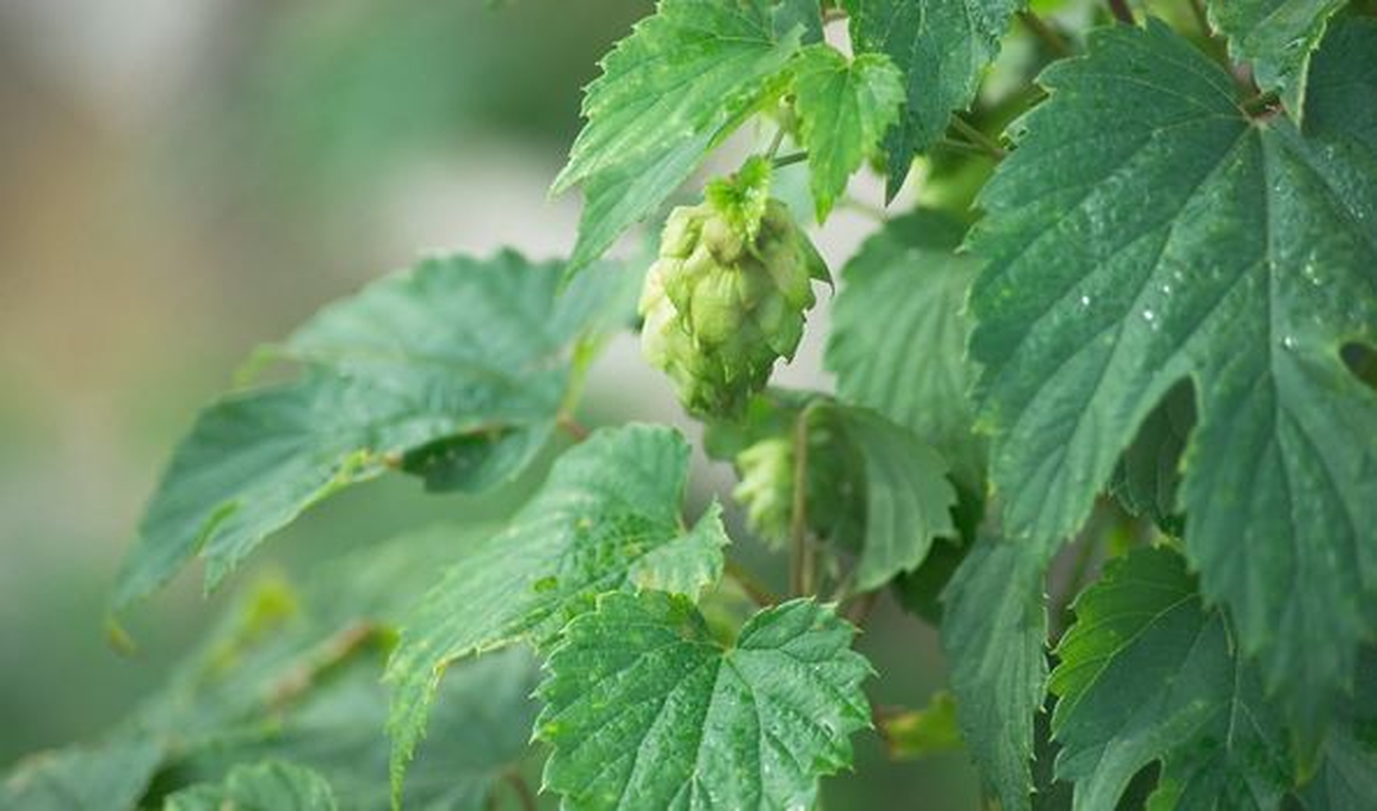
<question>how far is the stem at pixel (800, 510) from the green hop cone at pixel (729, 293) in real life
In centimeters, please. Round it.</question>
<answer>7cm</answer>
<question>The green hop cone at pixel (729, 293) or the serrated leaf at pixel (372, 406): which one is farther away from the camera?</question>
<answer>The serrated leaf</answer>
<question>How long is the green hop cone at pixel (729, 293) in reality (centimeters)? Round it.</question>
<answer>4cm</answer>
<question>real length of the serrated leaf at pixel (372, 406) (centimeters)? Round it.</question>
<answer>10cm</answer>
